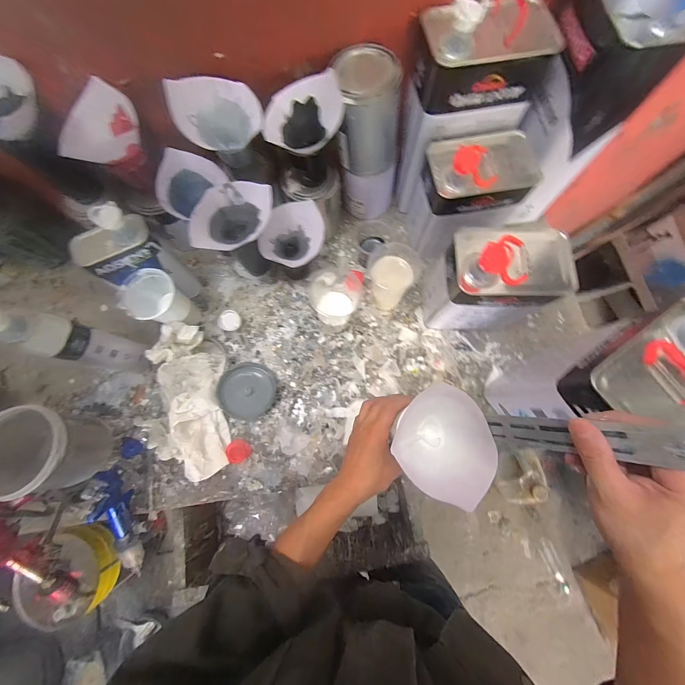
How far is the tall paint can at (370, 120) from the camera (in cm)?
53.4
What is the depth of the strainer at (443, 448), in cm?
36.6
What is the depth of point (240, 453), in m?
0.53
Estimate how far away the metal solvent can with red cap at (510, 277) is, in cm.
49.6
